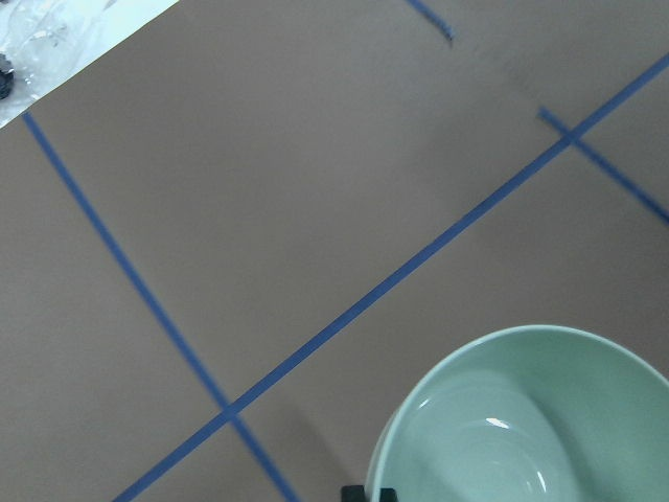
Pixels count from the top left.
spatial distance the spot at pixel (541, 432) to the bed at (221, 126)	Bed not visible
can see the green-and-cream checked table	NO
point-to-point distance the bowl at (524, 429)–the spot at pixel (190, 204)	0.363 metres
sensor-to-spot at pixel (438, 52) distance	0.485 metres
